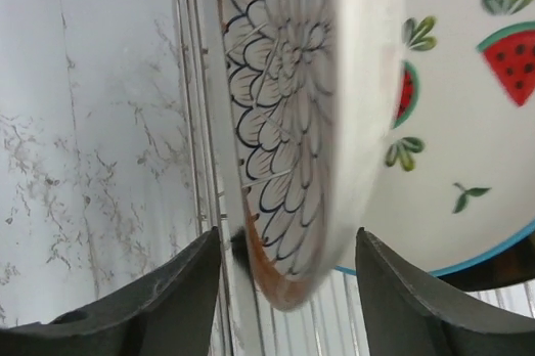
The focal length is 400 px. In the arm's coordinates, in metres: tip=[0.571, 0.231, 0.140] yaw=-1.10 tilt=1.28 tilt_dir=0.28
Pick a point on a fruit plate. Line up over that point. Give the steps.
Fruit plate: at (506, 119)
Spot straight below the gripper: (189, 278)
Offset right in the image: about 0.089 m
Offset up in the image: about 0.058 m
Image right, in the arm's axes = (cos(yaw), sin(yaw)) = (cos(-1.10), sin(-1.10)) = (0.454, -0.891)
Image up, in the arm's axes = (-sin(yaw), cos(yaw)) = (0.891, 0.454)
Move = offset right * image right + offset up * image up = 0.089 * (0.454, -0.891) + 0.058 * (0.891, 0.454) = (0.092, -0.053) m
New position = tip + move = (0.571, 0.231) + (0.092, -0.053) = (0.663, 0.178) m
Length of the move = sqrt(0.092^2 + (-0.053)^2) = 0.106 m
Lined up already (within 0.02 m)? 0.106 >= 0.02, so no
